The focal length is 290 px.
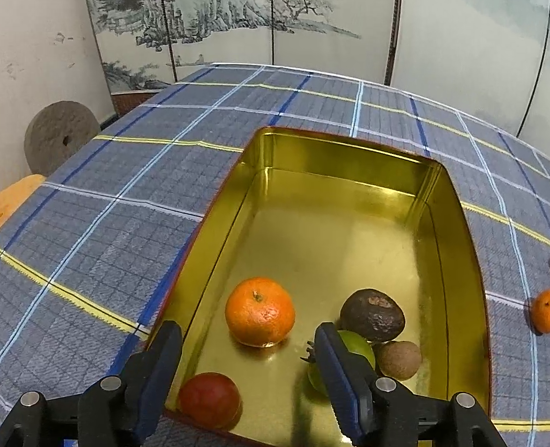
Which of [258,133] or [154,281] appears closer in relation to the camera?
[154,281]

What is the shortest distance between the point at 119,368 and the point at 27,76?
1560 millimetres

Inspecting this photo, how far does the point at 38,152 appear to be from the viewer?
1021 mm

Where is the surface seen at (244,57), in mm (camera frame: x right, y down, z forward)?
(-111, -705, 1070)

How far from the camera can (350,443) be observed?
12.2 cm

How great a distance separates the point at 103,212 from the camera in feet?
0.80

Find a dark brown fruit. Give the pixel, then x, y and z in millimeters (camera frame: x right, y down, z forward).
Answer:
(372,314), at (57, 50, 151)

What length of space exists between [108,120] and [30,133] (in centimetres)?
56.9

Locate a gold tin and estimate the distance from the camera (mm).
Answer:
[457, 225], 190 mm

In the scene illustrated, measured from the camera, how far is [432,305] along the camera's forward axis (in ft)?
0.61

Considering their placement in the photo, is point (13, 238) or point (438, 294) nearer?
point (438, 294)

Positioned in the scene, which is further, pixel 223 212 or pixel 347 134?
pixel 347 134

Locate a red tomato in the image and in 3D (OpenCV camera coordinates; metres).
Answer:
(210, 399), at (-0.029, 0.084, 0.117)

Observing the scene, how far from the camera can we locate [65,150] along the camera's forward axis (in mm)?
1167

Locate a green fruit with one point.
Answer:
(361, 350)

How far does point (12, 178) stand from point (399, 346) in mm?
1611

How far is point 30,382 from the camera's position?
0.404ft

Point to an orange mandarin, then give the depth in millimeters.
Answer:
(260, 317), 147 millimeters

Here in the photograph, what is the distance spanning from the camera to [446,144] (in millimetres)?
363

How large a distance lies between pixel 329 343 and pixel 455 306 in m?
0.13

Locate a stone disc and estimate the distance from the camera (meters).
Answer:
(60, 138), 1.121 meters

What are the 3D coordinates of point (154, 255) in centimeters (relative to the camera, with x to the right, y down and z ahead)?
(-9.4, 2.4, 21.0)

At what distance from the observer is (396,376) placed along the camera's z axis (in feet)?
0.45
